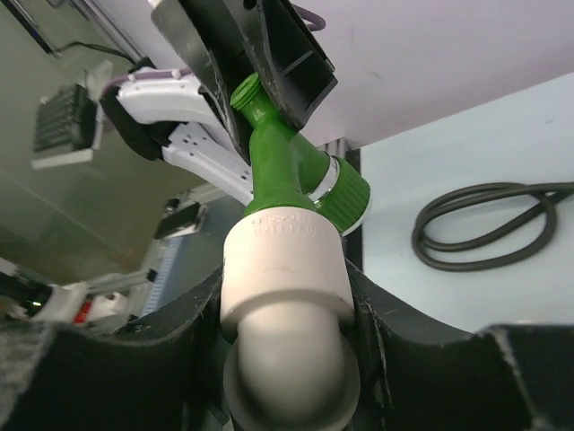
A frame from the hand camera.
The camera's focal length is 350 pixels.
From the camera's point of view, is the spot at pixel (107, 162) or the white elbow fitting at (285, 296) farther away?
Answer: The spot at pixel (107, 162) is deeper.
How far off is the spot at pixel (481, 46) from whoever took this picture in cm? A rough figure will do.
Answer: Approximately 63cm.
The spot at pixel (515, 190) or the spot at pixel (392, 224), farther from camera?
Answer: The spot at pixel (392, 224) lies farther out.
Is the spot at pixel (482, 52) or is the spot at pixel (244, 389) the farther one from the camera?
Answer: I'd go with the spot at pixel (482, 52).
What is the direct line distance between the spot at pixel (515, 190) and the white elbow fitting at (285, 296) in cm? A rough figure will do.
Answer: Around 51cm, point to point.
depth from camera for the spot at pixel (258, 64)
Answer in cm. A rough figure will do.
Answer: 17cm.
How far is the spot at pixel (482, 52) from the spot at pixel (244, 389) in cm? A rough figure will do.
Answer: Just about 75cm.
